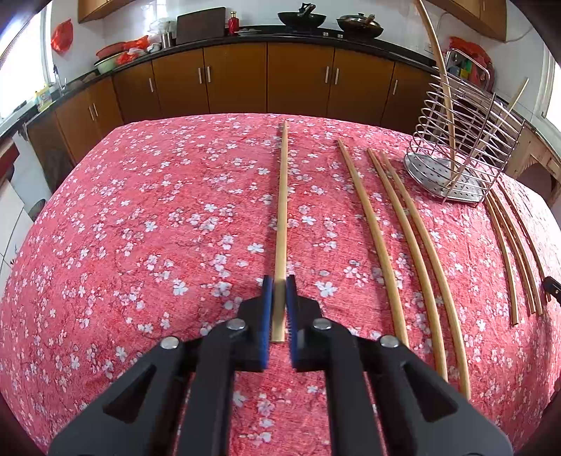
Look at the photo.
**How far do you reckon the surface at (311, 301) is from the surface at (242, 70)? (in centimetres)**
Straight line: 132.1 centimetres.

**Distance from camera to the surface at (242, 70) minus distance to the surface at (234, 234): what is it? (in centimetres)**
The gap is 84.3 centimetres.

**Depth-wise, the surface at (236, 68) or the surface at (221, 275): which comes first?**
The surface at (221, 275).

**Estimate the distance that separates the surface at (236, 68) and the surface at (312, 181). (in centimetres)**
121.2 centimetres or so.

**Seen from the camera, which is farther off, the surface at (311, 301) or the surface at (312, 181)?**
It would be the surface at (312, 181).

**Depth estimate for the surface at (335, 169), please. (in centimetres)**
About 20.7 centimetres from the camera.

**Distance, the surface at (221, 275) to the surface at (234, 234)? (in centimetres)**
Somewhere around 3.3 centimetres.

